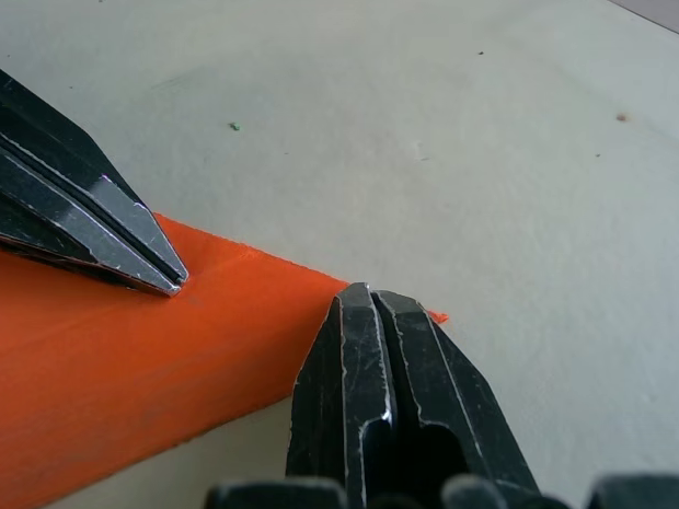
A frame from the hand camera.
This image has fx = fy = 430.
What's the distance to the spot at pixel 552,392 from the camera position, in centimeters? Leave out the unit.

8.9

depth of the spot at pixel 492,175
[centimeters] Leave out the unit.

12.3

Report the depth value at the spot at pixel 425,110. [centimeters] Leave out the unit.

13.7

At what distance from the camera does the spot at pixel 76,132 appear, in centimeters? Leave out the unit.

9.9

